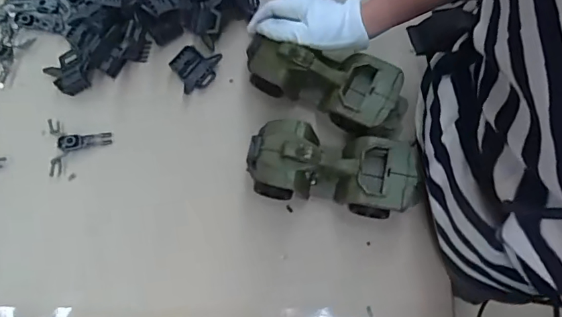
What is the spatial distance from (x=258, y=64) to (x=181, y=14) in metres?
0.144

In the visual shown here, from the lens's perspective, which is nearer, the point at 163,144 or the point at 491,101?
the point at 491,101

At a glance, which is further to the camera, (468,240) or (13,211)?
(13,211)

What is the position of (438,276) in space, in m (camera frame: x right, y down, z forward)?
(0.177, 0.132, 0.537)

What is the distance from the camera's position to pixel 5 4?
64.7 centimetres

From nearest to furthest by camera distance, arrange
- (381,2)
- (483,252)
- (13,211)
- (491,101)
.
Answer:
1. (491,101)
2. (483,252)
3. (381,2)
4. (13,211)

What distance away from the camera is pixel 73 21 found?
0.620 m

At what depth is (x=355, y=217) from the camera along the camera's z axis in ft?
1.842

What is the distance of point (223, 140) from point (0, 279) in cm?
31.3

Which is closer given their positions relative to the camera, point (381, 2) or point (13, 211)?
point (381, 2)

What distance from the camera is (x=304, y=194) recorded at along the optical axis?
538 millimetres

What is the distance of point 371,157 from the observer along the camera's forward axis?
0.539 metres

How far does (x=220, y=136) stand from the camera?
596 millimetres

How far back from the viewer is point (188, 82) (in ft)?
2.005

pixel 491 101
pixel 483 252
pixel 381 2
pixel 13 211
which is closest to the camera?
pixel 491 101

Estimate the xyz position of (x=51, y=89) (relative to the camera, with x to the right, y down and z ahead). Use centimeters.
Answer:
(-29.2, -8.7, 60.7)

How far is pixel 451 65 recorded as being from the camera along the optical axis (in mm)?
454

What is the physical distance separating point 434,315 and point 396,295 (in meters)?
0.046

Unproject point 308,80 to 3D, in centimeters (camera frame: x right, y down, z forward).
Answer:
(3.4, -9.3, 57.5)

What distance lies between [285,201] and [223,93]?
16.2 centimetres

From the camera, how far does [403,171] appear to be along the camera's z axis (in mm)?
513

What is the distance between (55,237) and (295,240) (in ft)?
0.977

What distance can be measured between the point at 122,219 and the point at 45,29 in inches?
10.89
